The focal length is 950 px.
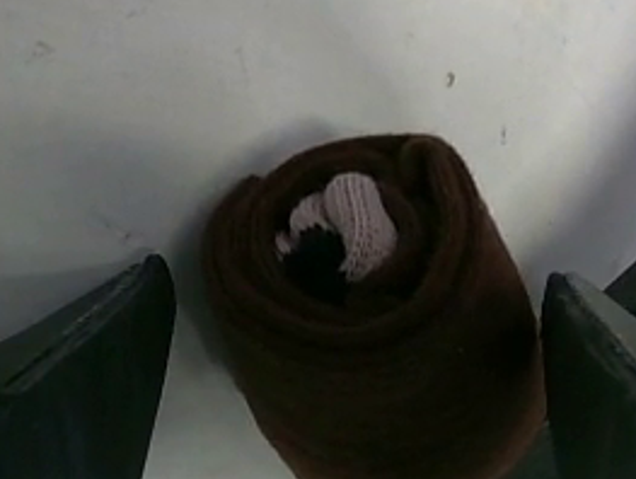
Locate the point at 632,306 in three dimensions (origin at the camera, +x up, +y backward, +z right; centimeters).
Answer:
(-1.4, -19.8, 6.7)

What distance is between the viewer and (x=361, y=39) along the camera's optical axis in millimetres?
169

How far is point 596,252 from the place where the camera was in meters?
0.256

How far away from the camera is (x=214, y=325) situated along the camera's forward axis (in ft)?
0.552

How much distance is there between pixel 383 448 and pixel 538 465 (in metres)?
0.048

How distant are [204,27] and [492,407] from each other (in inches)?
3.01

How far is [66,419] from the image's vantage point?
0.361 ft

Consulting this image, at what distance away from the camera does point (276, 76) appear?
0.520 ft

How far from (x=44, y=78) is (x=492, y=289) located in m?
0.073

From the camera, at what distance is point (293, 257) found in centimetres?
15.2

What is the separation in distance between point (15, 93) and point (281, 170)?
44 mm

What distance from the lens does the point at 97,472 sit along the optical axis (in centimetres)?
12.3

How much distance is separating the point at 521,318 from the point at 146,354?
6.0 centimetres

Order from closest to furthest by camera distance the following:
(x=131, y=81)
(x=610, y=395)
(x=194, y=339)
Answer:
(x=610, y=395) < (x=131, y=81) < (x=194, y=339)

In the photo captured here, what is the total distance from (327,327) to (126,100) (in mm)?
45

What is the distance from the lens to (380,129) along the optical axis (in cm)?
18.0

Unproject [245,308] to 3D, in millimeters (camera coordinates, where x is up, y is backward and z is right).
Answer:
(-10, -149, -11)

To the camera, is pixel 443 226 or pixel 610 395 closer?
pixel 610 395

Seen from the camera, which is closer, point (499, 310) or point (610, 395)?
point (610, 395)

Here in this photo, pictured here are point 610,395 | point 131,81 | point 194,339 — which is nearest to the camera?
point 610,395

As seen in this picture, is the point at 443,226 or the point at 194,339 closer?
the point at 443,226

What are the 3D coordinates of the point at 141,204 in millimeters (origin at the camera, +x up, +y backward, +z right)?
(6, -149, -27)

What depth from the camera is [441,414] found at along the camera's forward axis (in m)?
0.152
